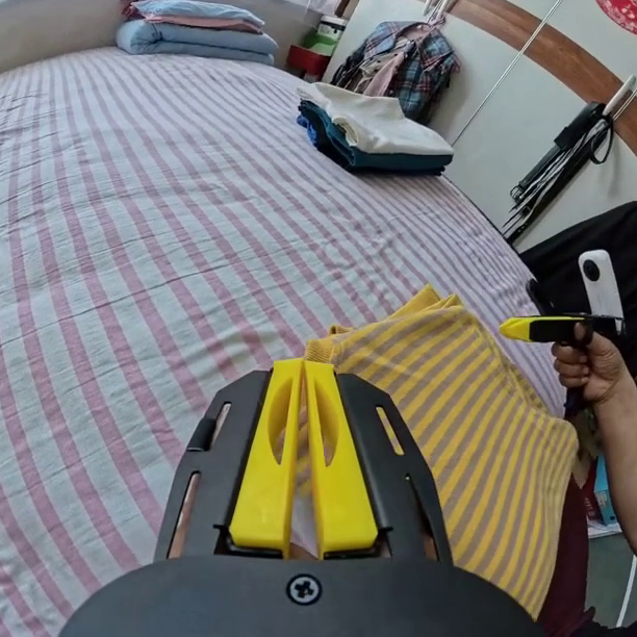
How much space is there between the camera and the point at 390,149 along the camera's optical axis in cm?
62.5

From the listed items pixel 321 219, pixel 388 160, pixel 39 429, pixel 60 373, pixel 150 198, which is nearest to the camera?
pixel 39 429

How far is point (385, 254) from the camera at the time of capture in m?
0.474

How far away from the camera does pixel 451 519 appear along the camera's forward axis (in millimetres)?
199

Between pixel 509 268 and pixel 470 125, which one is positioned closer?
pixel 509 268

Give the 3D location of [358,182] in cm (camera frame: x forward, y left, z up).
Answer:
(59.7, -8.8, 29.2)

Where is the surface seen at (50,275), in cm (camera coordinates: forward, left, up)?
(23.0, 28.3, 5.8)

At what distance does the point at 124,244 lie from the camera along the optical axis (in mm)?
291

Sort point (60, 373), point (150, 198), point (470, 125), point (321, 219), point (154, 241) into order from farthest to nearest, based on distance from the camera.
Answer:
point (470, 125) > point (321, 219) > point (150, 198) > point (154, 241) > point (60, 373)

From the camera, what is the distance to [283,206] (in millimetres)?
443

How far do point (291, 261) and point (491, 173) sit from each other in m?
1.497

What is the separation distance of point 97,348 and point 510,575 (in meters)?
0.433

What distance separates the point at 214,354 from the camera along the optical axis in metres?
0.262

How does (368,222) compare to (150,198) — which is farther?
(368,222)

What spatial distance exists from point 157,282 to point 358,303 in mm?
244

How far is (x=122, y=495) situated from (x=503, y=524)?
341mm

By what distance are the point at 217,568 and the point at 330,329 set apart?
29.5 centimetres

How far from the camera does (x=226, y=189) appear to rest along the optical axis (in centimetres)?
41.8

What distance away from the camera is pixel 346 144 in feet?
1.910

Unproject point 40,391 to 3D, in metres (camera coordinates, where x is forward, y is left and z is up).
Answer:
(0.172, 0.238, -0.054)

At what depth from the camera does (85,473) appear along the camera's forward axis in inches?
6.23

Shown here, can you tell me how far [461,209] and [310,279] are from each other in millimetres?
621
